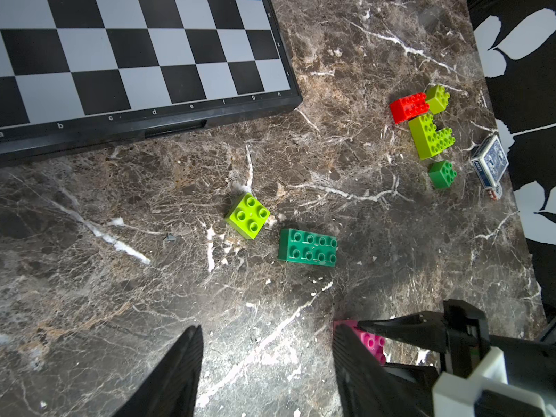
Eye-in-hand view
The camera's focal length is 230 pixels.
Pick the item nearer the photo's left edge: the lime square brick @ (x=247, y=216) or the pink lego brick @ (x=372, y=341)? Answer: the lime square brick
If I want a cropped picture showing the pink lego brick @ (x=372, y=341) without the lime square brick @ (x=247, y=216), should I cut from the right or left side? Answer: left
